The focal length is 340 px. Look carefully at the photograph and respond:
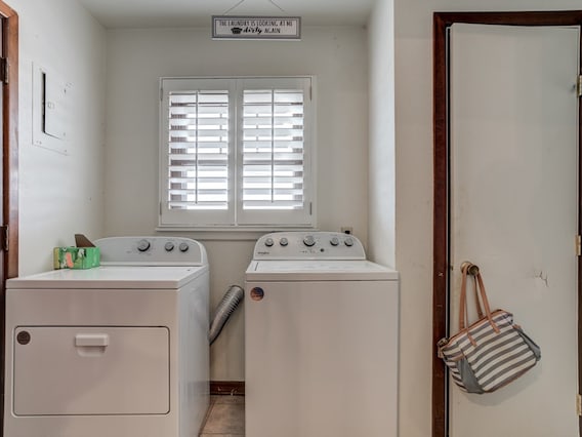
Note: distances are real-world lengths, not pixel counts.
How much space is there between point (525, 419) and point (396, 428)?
61cm

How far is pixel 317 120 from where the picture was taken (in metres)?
2.28

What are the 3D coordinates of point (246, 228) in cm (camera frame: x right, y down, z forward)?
(-30, 6, 226)

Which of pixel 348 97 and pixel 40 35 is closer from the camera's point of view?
pixel 40 35

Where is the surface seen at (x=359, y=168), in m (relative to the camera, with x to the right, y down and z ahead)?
(0.46, -0.33, 2.29)

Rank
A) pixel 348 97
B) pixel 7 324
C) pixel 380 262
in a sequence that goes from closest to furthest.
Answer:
1. pixel 7 324
2. pixel 380 262
3. pixel 348 97

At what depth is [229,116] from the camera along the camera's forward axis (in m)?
2.24

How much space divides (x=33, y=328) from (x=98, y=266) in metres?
0.60

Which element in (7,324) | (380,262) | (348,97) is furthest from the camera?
(348,97)

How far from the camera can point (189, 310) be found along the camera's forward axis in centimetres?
157

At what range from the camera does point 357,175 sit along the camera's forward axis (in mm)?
2295

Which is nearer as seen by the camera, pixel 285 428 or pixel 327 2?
pixel 285 428

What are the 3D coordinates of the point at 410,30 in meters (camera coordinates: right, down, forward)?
(0.56, -0.89, 1.62)

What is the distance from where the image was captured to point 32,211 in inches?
64.3

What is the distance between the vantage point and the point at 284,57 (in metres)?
2.30

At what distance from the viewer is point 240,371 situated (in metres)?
2.26

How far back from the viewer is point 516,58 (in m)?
1.59

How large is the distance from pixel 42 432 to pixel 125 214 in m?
1.30

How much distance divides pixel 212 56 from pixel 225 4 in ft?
1.15

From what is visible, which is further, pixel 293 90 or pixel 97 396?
pixel 293 90

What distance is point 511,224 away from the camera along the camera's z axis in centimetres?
160

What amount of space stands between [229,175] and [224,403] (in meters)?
1.44

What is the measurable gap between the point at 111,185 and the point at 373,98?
5.97 feet
